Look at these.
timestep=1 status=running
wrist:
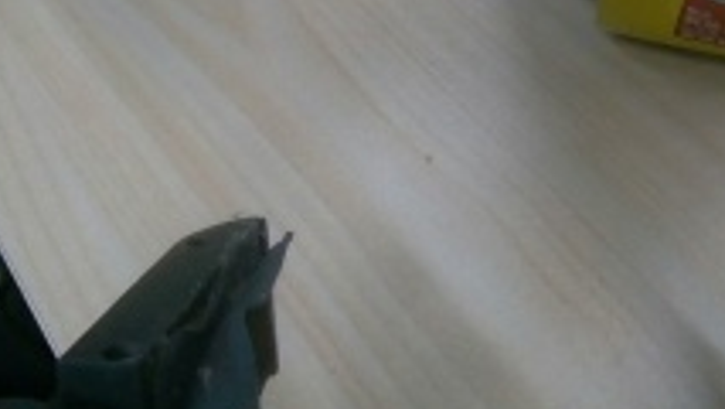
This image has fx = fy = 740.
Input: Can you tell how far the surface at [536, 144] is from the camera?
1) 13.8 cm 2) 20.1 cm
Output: 1
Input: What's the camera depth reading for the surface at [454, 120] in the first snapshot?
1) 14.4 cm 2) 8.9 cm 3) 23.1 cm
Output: 1
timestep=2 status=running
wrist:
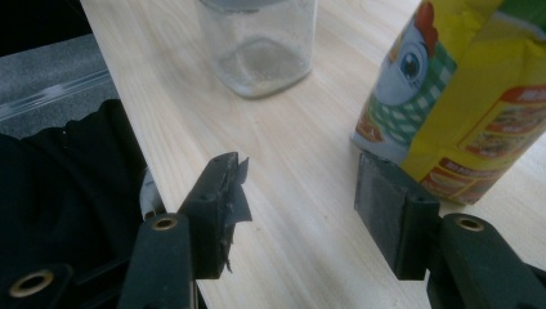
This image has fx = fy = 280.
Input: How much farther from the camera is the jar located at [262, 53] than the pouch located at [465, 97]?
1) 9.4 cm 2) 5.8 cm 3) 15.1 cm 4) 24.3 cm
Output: 1
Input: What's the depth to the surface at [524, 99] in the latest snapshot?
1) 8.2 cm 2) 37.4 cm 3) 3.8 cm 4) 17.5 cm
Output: 1
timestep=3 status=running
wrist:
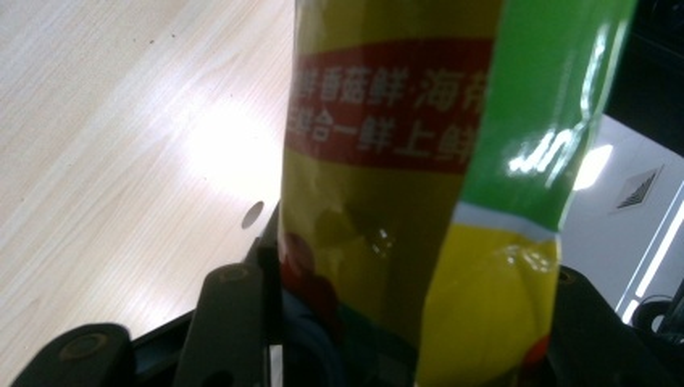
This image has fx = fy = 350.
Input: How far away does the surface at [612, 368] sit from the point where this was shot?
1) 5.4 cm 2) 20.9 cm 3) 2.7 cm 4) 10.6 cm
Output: 1
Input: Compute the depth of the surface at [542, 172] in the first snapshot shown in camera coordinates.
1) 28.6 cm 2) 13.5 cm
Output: 2
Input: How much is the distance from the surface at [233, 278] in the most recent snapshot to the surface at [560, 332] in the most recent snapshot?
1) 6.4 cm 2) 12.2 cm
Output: 1
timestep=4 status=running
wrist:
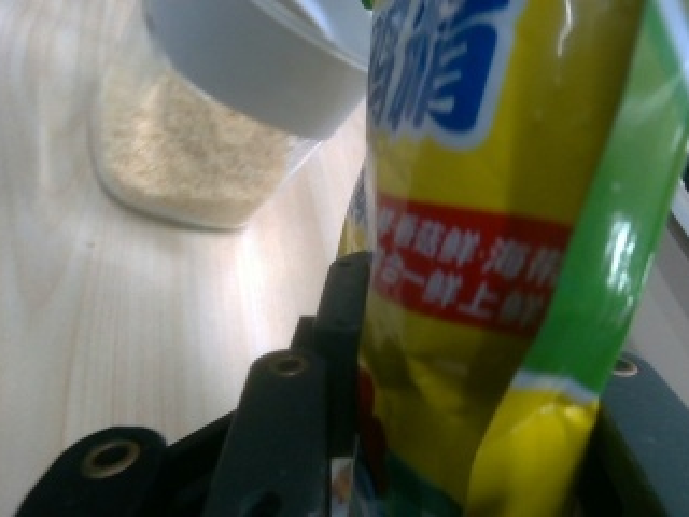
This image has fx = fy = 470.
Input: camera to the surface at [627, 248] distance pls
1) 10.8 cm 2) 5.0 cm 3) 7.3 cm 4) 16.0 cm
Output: 2
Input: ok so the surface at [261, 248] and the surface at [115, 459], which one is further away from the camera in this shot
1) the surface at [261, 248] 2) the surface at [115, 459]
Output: 1
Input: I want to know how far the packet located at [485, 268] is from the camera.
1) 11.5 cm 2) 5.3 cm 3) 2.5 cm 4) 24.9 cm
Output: 2
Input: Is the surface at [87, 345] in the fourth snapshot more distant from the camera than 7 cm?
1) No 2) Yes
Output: 2
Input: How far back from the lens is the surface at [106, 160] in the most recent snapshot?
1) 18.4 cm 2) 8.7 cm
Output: 1
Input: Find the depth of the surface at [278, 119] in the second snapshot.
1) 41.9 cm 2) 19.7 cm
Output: 2
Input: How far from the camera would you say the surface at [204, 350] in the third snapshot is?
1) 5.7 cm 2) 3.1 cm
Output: 1
